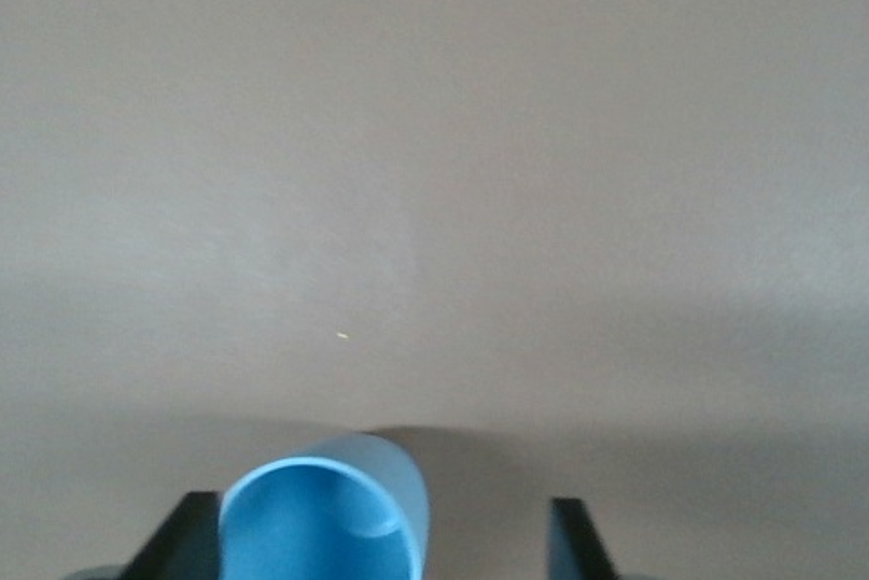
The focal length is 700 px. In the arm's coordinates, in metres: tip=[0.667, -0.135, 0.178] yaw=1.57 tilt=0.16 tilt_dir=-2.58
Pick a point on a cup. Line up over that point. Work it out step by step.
Cup: at (318, 570)
Where the gripper would land: (440, 427)
Offset right in the picture: about -0.053 m
Offset up in the picture: about -0.058 m
Picture right, in the arm's axes = (cos(yaw), sin(yaw)) = (cos(1.57), sin(1.57)) = (0.001, 1.000)
Picture up, in the arm's axes = (-sin(yaw), cos(yaw)) = (-1.000, 0.001)
Move = offset right * picture right + offset up * picture up = -0.053 * (0.001, 1.000) + (-0.058) * (-1.000, 0.001) = (0.058, -0.053) m
Target = tip + move = (0.667, -0.135) + (0.058, -0.053) = (0.725, -0.188) m
Distance to move = sqrt(0.058^2 + (-0.053)^2) = 0.079 m
Lined up already (within 0.02 m)? 0.079 >= 0.02, so no
